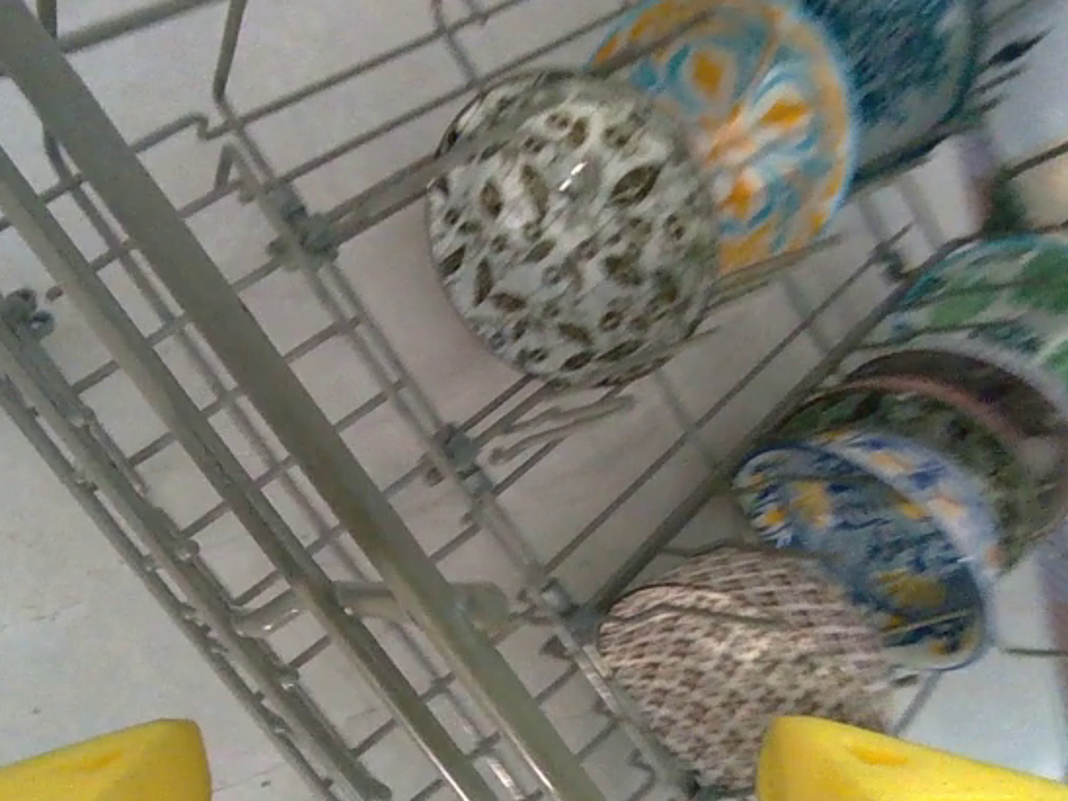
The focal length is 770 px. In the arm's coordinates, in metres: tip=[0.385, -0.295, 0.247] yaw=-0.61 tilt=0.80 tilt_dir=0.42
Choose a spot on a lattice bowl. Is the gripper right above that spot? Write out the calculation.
Lattice bowl: pixel (741, 653)
Where the gripper would land: (200, 677)
Offset right in the image: about 0.181 m
Offset up in the image: about 0.007 m
Image right, in the arm's axes = (cos(yaw), sin(yaw)) = (cos(-0.61), sin(-0.61)) = (0.820, -0.573)
Image up, in the arm's axes = (-sin(yaw), cos(yaw)) = (0.573, 0.820)
Move = offset right * image right + offset up * image up = 0.181 * (0.820, -0.573) + 0.007 * (0.573, 0.820) = (0.152, -0.098) m
New position = tip + move = (0.385, -0.295) + (0.152, -0.098) = (0.537, -0.393) m
Distance to move = sqrt(0.152^2 + (-0.098)^2) = 0.181 m
Lined up (within 0.02 m)? 0.181 >= 0.02, so no
